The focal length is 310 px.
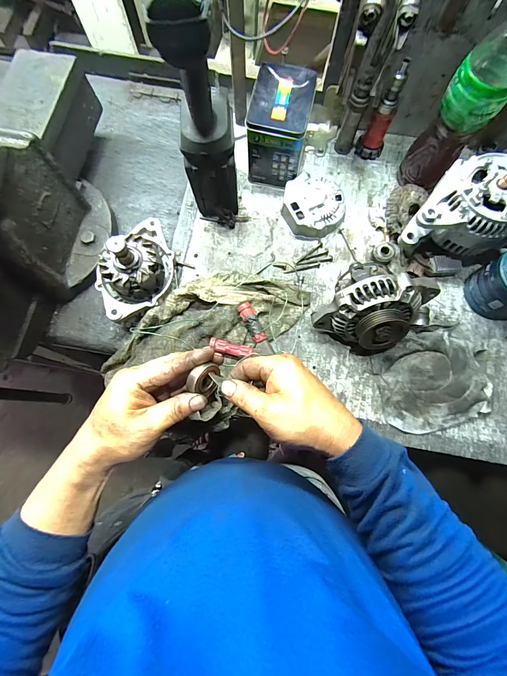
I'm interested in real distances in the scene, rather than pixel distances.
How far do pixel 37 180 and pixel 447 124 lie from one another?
602 millimetres

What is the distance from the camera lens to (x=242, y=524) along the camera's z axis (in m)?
0.26

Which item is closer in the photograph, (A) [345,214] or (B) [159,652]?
(B) [159,652]

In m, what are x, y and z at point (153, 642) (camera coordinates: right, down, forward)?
(-0.059, 0.181, 0.185)

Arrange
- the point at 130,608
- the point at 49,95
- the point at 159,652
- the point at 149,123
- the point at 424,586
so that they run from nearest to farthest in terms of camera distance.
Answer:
the point at 159,652, the point at 130,608, the point at 424,586, the point at 49,95, the point at 149,123

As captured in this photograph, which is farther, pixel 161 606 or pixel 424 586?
pixel 424 586

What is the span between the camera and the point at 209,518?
27.2 cm

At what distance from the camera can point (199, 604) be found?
21.4 centimetres

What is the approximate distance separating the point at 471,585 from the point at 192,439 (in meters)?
0.39

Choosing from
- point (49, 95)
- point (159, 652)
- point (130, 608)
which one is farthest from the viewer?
point (49, 95)

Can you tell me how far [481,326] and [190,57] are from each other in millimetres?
562

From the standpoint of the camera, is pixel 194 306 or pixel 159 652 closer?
pixel 159 652

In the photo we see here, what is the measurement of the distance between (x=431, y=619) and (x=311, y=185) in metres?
0.59

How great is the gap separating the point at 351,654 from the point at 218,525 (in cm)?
12.3

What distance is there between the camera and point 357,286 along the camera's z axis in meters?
0.43

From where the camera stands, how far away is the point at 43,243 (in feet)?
1.58

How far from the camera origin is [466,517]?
1353 mm

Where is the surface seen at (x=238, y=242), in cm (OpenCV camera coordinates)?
(-2.8, -17.3, 56.9)

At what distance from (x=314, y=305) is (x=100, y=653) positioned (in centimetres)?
47.0

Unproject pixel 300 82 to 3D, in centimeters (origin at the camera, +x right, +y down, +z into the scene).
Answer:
(7.5, -40.7, 49.8)

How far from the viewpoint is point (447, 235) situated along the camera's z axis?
481 mm

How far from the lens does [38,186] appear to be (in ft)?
1.49

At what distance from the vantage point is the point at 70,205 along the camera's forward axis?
20.70 inches
